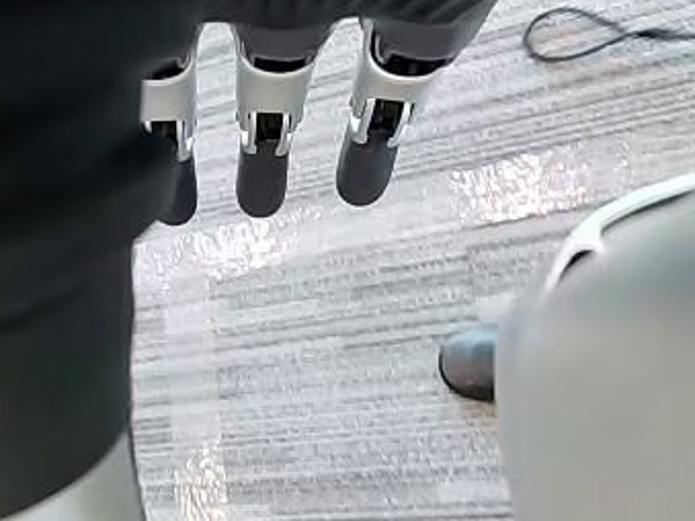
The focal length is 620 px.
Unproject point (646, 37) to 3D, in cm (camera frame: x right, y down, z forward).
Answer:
(25.5, -19.5, 60.6)

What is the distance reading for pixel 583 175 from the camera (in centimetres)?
59.4

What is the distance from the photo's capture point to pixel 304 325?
60.6cm

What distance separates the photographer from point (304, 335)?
605mm

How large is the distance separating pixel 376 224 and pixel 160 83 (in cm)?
48.1

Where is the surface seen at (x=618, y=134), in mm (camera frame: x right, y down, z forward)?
(228, -109, 596)

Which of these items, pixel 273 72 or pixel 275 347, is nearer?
pixel 273 72

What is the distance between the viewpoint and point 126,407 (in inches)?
2.75

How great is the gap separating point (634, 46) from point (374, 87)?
538 millimetres

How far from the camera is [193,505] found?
594 mm

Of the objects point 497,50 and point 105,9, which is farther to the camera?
point 497,50

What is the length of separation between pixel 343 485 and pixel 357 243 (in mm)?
224

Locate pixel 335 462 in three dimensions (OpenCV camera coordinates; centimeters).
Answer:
(-1.3, 18.6, 58.1)

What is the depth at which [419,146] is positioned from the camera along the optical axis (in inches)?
24.27

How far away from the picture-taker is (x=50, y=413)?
0.056m

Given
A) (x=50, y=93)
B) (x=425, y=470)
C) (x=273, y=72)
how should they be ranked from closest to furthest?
(x=50, y=93)
(x=273, y=72)
(x=425, y=470)

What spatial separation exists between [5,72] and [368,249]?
22.18 inches

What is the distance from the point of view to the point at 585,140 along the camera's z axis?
59.9cm

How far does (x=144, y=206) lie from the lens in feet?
0.206

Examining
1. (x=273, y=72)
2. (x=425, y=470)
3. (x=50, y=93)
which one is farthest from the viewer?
(x=425, y=470)

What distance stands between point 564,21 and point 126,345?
2.072ft

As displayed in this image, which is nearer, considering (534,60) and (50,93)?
(50,93)

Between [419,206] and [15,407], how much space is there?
56.4 cm
